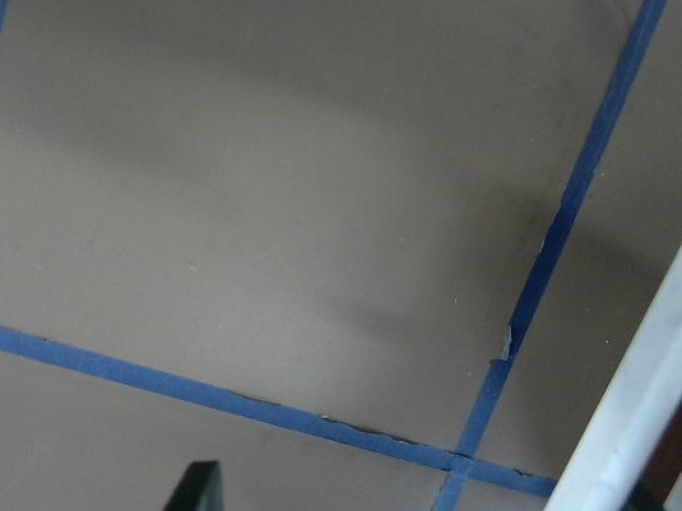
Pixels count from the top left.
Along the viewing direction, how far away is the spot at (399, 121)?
23.9 centimetres
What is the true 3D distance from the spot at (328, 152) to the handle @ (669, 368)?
15.8 centimetres
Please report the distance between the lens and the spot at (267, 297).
25.0 centimetres
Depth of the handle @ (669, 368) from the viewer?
11.2 centimetres
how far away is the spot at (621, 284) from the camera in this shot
26.4 centimetres
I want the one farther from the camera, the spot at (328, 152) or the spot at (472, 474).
the spot at (472, 474)
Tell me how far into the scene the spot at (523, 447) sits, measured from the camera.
27.8 centimetres
